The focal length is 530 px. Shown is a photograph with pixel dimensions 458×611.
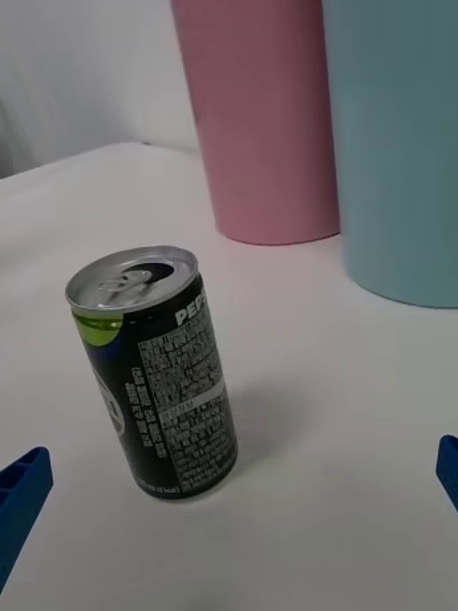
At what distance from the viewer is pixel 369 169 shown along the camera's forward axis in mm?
318

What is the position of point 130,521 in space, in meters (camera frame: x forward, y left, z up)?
(0.231, 0.044, -0.096)

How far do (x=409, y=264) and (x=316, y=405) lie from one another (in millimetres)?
117

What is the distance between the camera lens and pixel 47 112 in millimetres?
1169

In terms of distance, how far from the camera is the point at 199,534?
8.65 inches

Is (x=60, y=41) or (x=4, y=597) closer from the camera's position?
(x=4, y=597)

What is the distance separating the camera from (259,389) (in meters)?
0.295

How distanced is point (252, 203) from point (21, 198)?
16.70 inches

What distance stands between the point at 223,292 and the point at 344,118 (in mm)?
152

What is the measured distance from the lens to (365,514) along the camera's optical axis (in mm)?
214

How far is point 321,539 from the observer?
0.680 ft

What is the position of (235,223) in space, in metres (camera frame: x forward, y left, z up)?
(0.463, -0.006, 0.072)

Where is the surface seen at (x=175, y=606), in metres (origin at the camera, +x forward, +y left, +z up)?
(0.195, 0.020, -0.113)

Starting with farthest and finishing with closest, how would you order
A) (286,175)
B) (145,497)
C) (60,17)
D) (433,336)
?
1. (60,17)
2. (286,175)
3. (433,336)
4. (145,497)

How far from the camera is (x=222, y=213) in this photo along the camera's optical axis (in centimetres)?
47.5

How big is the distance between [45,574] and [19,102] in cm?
130.7

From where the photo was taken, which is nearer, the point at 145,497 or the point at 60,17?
the point at 145,497

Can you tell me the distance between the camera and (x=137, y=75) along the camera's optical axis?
2.641ft

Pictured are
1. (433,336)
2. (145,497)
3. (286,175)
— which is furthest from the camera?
(286,175)

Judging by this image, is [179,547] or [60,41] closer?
[179,547]

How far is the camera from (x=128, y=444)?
22.5cm

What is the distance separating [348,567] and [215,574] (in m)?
0.051

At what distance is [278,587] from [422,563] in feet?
0.180
